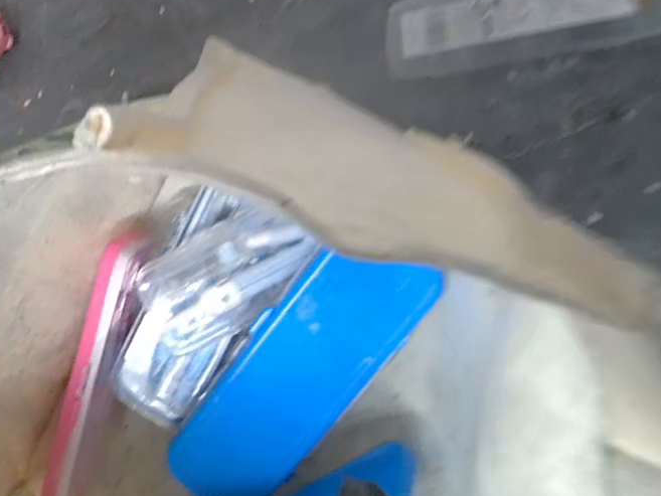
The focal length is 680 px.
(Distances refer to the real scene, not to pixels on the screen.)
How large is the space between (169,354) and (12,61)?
326mm

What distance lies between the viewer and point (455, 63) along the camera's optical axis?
1.336 ft

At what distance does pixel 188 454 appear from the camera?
1.089ft

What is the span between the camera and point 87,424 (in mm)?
324

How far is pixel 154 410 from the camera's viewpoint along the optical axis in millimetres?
342

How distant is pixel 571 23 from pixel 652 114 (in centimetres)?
5.4

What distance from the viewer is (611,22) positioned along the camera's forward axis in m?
0.39

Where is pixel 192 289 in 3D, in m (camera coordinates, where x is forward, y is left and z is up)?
(0.320, 0.066, -0.018)

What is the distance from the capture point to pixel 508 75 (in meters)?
0.40

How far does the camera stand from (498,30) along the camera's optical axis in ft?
1.28

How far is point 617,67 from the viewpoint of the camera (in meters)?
0.38

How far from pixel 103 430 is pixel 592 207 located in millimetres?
258

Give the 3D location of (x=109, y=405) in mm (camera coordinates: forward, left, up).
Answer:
(335, 110, -74)

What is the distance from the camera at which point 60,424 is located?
0.33m

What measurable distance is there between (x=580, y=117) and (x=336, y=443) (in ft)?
0.64

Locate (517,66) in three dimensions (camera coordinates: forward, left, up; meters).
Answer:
(0.397, -0.094, 0.092)
